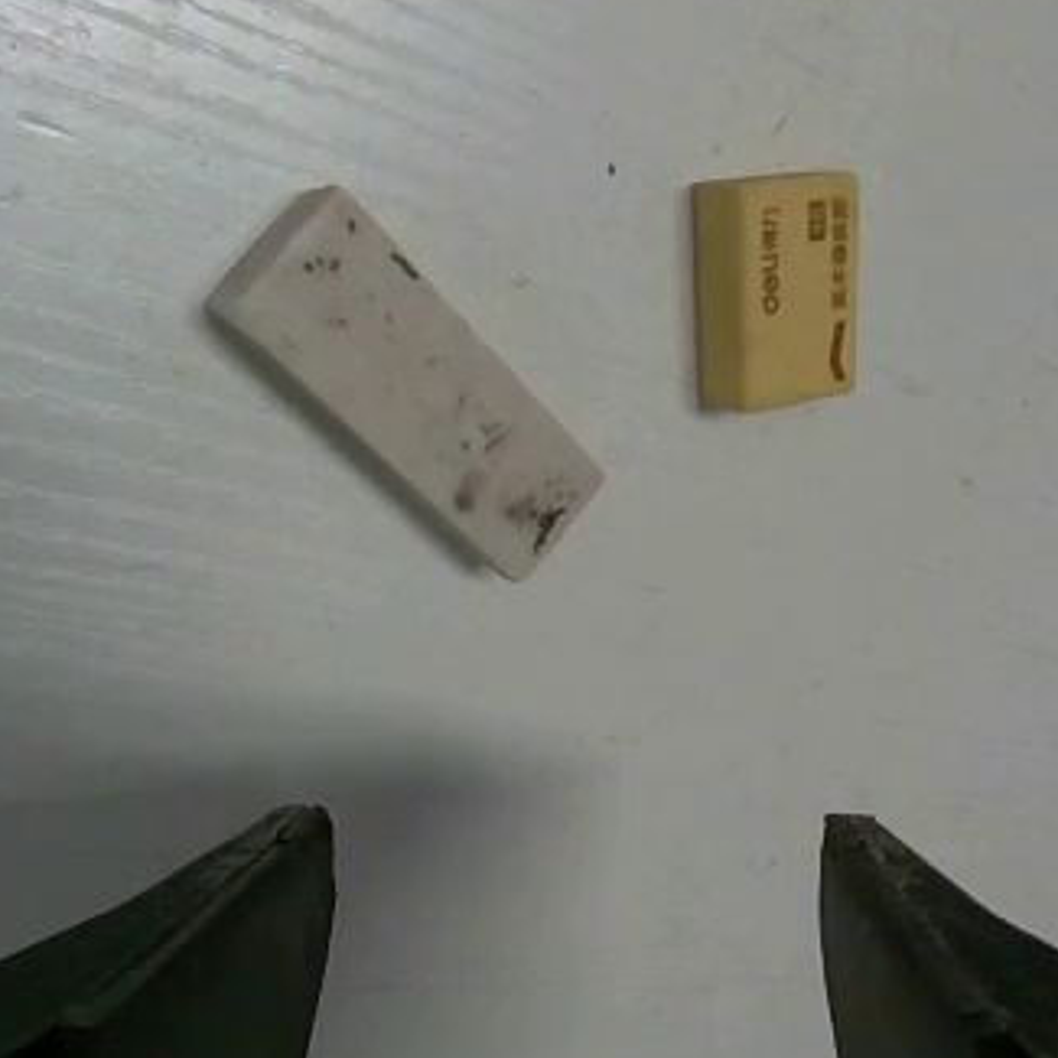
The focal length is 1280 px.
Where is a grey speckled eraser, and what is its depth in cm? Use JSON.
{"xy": [327, 301], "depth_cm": 15.2}
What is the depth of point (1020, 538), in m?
0.25
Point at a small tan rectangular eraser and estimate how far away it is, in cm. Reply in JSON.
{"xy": [776, 242], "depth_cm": 18.1}
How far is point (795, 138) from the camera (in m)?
0.19
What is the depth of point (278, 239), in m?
0.15
